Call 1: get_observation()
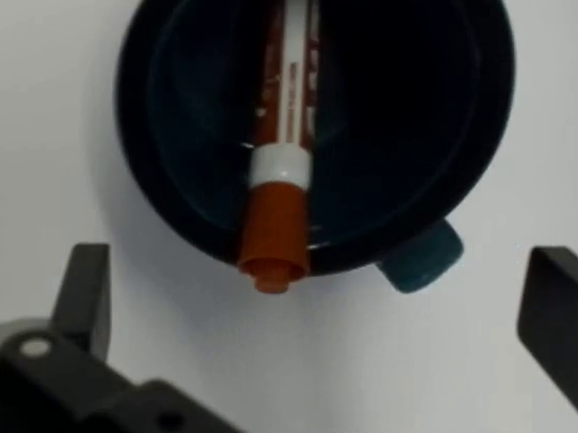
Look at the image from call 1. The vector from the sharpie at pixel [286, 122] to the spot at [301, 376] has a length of 0.151 meters.
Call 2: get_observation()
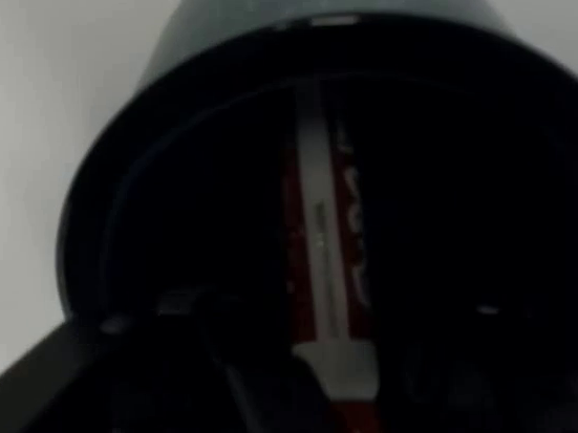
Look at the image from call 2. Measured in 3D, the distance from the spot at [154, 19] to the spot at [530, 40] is 0.096 meters.
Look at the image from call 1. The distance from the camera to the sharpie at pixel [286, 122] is 0.220 meters.
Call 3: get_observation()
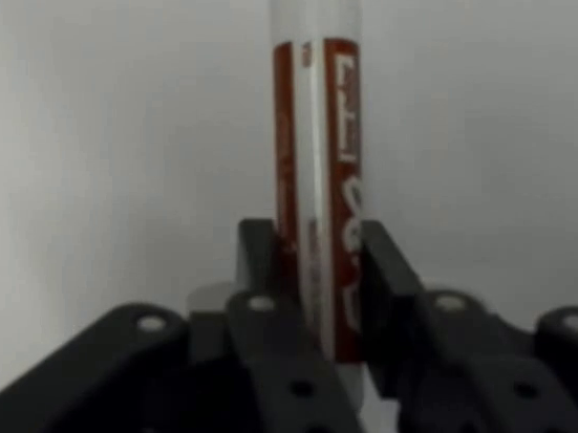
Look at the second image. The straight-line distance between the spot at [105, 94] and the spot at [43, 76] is 0.018 meters.
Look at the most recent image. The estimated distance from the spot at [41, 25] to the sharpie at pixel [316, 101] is 0.074 meters.
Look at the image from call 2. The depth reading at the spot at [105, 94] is 0.213 meters.
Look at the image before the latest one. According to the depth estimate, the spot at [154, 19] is 0.201 meters from the camera.
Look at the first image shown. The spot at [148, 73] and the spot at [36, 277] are 0.143 meters apart.
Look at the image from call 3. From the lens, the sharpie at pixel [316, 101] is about 0.152 meters away.
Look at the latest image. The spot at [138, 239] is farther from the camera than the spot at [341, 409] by 0.104 meters.
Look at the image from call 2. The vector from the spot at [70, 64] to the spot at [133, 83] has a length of 0.018 meters.
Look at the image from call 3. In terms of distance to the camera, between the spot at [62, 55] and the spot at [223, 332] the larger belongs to the spot at [62, 55].
